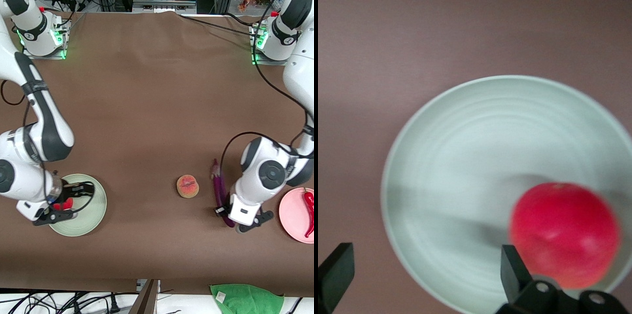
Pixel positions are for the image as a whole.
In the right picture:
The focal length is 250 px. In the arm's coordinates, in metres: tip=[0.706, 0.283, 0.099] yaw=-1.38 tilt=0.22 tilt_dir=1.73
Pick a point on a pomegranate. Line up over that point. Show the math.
Pomegranate: at (564, 235)
Going straight down, the gripper lands at: (455, 207)
Gap right in the image ≈ 0.087 m
Gap up in the image ≈ 0.004 m
Image right, in the arm's axes = (cos(yaw), sin(yaw)) = (cos(-1.38), sin(-1.38)) = (0.190, -0.982)
Image up, in the arm's axes = (-sin(yaw), cos(yaw)) = (0.982, 0.190)
Move = gap right × image right + gap up × image up = 0.087 × (0.190, -0.982) + 0.004 × (0.982, 0.190) = (0.020, -0.085) m
Target = tip + move = (0.706, 0.283) + (0.020, -0.085) = (0.726, 0.198) m
Distance to move = √(0.020² + (-0.085)²) = 0.087 m
Already lined up (within 0.02 m)? 0.087 ≥ 0.02, so no
